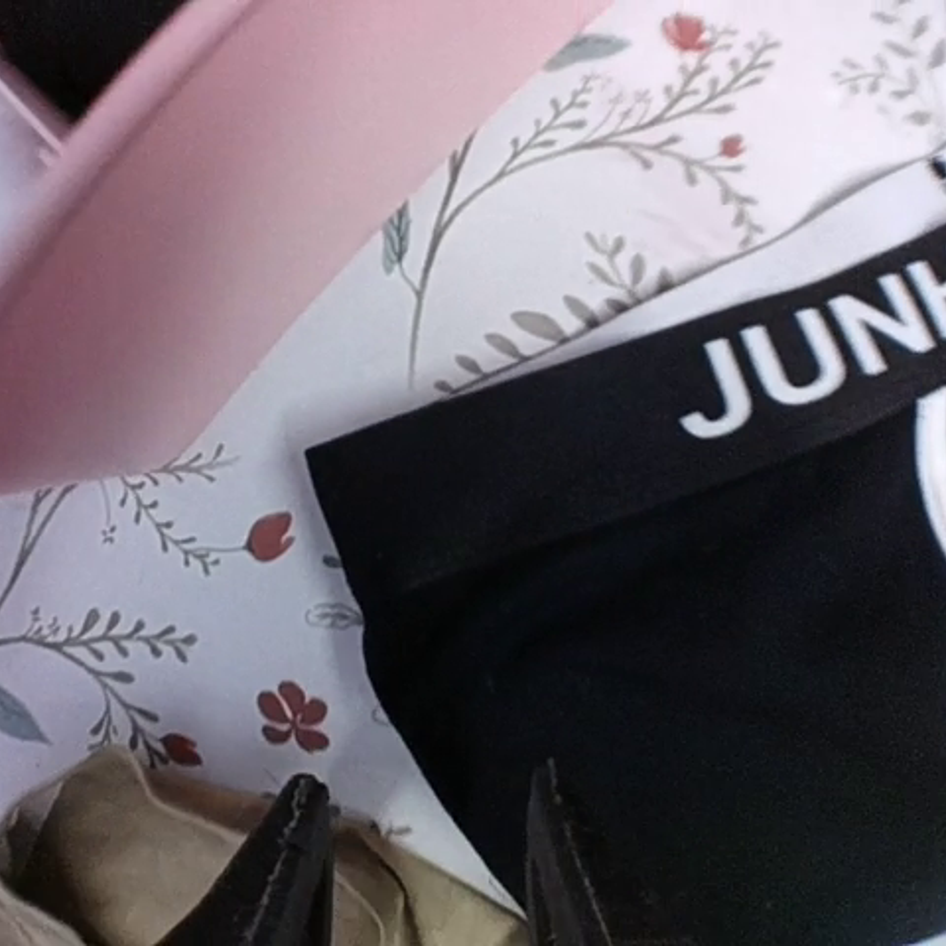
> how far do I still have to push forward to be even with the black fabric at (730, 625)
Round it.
3 centimeters.
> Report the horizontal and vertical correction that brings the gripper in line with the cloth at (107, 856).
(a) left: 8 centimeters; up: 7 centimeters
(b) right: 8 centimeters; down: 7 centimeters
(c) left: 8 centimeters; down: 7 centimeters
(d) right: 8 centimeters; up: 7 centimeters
(c)
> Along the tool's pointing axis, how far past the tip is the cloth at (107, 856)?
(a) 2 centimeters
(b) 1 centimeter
(a)
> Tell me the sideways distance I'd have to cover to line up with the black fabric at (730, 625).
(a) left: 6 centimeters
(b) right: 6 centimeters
(b)
